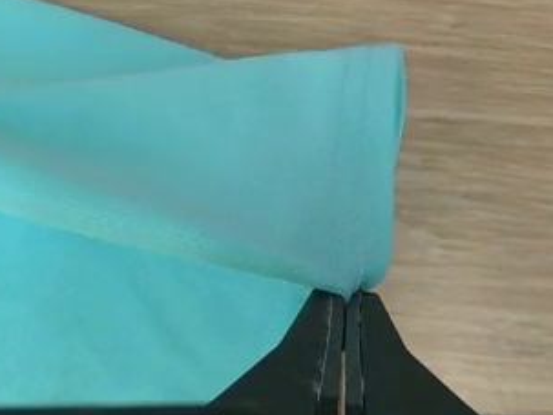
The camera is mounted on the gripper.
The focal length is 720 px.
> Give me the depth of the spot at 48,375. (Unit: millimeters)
It's roughly 226 mm from the lens.
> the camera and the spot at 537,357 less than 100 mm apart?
no
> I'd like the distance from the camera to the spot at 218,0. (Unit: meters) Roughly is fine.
Depth: 0.23 m.
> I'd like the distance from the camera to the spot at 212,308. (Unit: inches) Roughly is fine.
Depth: 9 in.
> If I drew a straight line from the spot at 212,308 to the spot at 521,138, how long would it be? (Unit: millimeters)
Roughly 110 mm in a straight line.
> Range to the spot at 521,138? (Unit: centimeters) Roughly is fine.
Estimated at 22 cm.
